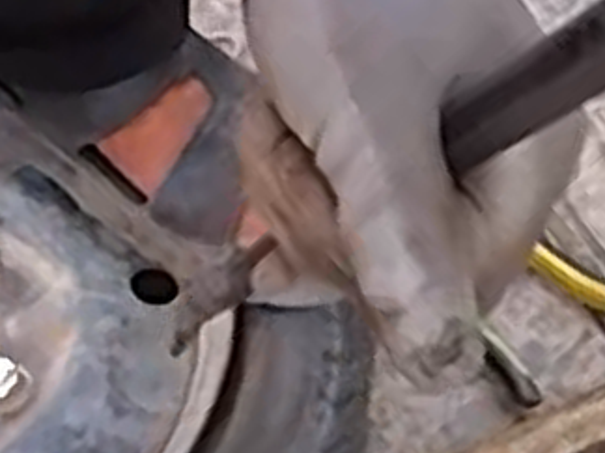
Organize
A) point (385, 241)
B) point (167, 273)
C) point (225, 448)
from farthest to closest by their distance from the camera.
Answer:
1. point (167, 273)
2. point (225, 448)
3. point (385, 241)

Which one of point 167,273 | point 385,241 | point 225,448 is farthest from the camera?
point 167,273

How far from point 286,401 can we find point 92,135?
169 millimetres

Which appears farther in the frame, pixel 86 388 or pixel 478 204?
pixel 86 388

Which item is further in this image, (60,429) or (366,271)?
(60,429)

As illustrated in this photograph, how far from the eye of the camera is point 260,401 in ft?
2.23

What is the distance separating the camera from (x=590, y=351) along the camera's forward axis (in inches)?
30.10

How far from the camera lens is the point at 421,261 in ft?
0.97

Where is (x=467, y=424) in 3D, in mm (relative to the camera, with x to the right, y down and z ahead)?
(88, 106, 742)

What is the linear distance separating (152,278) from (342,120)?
0.46 m

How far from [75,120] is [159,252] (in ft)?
0.26

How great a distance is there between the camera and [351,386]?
69.2 centimetres

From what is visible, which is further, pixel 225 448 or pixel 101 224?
pixel 101 224

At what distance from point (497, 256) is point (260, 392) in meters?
0.38

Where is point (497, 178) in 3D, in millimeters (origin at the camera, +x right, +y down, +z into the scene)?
(44, -11, 316)

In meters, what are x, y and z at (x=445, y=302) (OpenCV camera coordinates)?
(0.030, 0.016, 0.296)

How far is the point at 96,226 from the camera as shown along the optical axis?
0.76 metres

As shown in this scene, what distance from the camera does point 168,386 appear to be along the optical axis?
0.71m

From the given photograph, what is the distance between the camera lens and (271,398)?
0.68 metres

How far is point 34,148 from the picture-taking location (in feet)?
2.44

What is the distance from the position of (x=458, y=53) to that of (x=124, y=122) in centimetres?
43.1

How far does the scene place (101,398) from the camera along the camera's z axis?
2.316 ft

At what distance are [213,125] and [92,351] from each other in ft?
0.42
